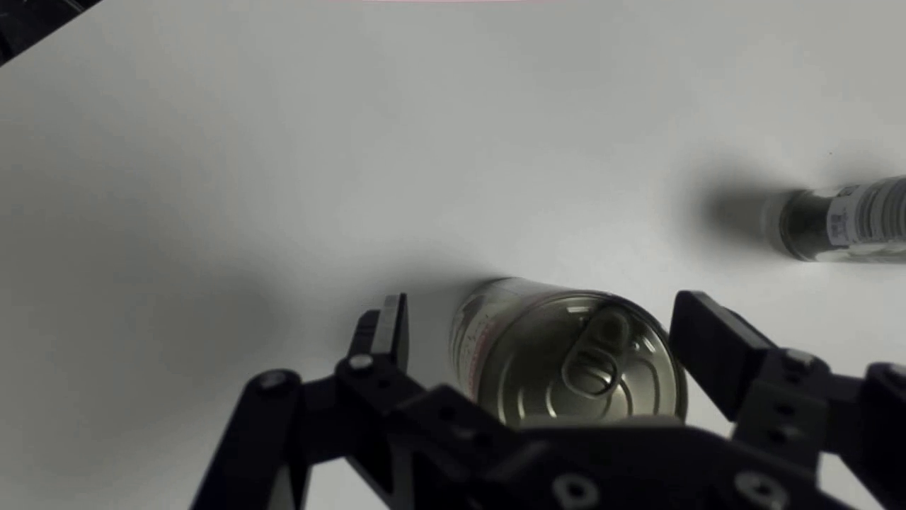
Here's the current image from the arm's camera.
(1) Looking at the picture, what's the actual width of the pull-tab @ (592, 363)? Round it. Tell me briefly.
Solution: The pull-tab @ (592, 363) has a width of 2 cm.
